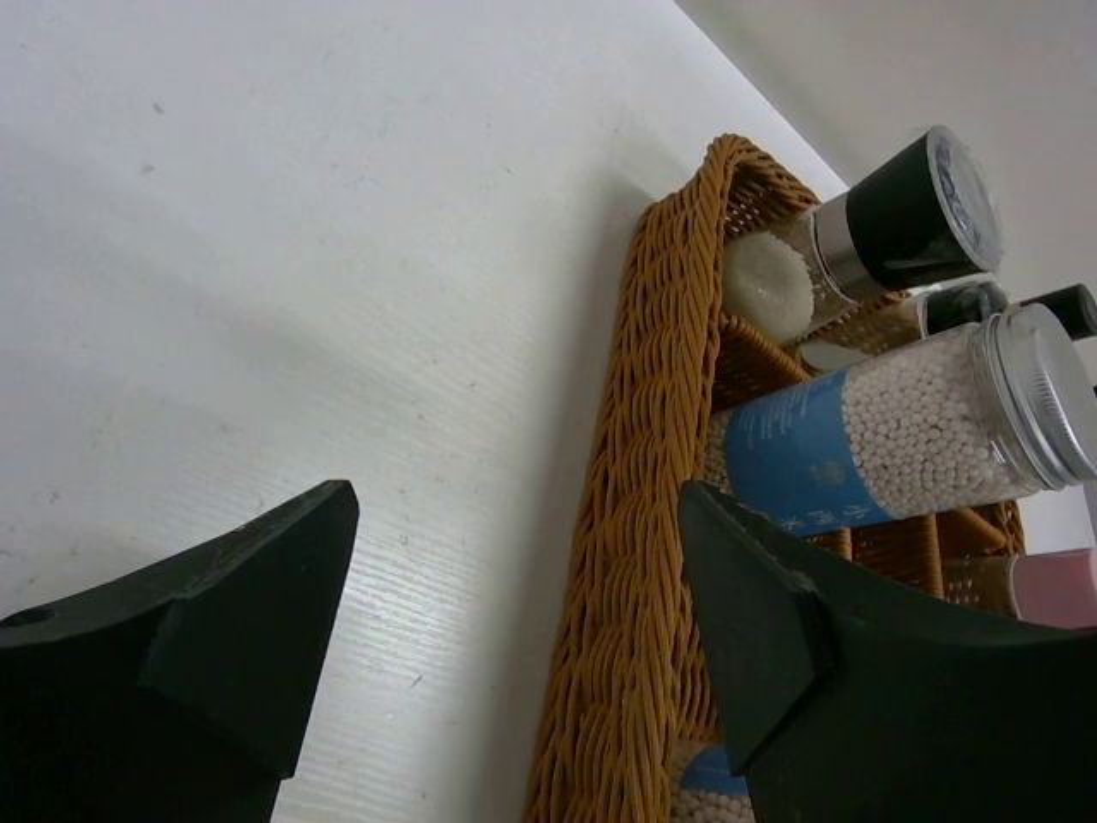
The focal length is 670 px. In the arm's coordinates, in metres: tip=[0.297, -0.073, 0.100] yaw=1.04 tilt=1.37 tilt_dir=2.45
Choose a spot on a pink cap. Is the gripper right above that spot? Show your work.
Pink cap: pixel (1053, 583)
Going straight down, the gripper lands at: (350, 563)
Error right in the picture ~ 0.302 m
Error up in the picture ~ 0.013 m (measured parallel to the ground, though from here the point appears below the landing spot)
Picture right, in the arm's axes = (cos(yaw), sin(yaw)) = (cos(1.04), sin(1.04)) = (0.506, 0.862)
Picture up, in the arm's axes = (-sin(yaw), cos(yaw)) = (-0.862, 0.506)
Move = error right * picture right + error up * picture up = 0.302 * (0.506, 0.862) + 0.013 * (-0.862, 0.506) = (0.142, 0.267) m
New position = tip + move = (0.297, -0.073) + (0.142, 0.267) = (0.439, 0.194) m
Length of the move = sqrt(0.142**2 + 0.267**2) = 0.302 m
Lined up (within 0.02 m)? 0.302 >= 0.02, so no
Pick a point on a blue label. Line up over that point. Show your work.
Blue label: pixel (785, 446)
Going straight down, the gripper lands at: (350, 563)
Error right in the picture ~ 0.129 m
Error up in the picture ~ 0.047 m
Picture right, in the arm's axes = (cos(yaw), sin(yaw)) = (cos(1.04), sin(1.04)) = (0.506, 0.862)
Picture up, in the arm's axes = (-sin(yaw), cos(yaw)) = (-0.862, 0.506)
Move = error right * picture right + error up * picture up = 0.129 * (0.506, 0.862) + 0.047 * (-0.862, 0.506) = (0.025, 0.135) m
New position = tip + move = (0.297, -0.073) + (0.025, 0.135) = (0.322, 0.062) m
Length of the move = sqrt(0.025**2 + 0.135**2) = 0.137 m
Lined up before moving (within 0.02 m)? 0.137 >= 0.02, so no
